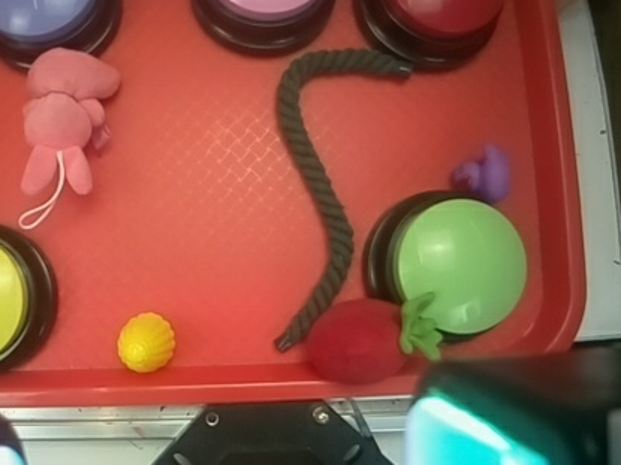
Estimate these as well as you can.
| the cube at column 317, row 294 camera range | cube not found |
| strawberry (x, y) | column 359, row 341 |
